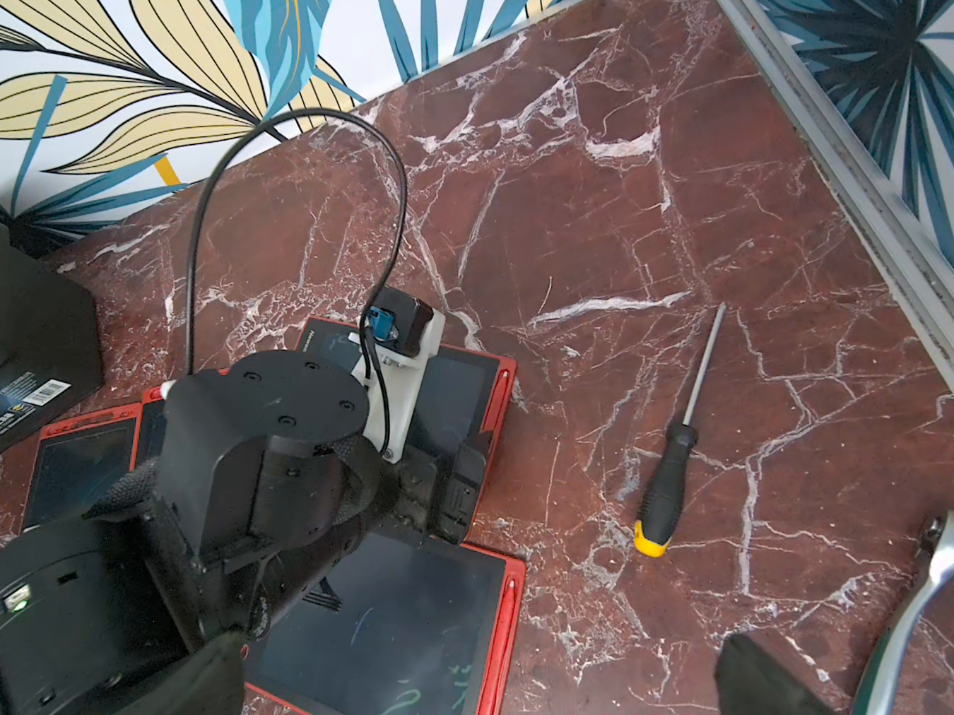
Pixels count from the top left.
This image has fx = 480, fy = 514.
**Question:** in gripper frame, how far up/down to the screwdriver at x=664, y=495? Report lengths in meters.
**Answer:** down 0.115

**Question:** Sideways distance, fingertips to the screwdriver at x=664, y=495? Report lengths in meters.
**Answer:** right 0.124

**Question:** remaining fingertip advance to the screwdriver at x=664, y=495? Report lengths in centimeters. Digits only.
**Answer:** 19.3

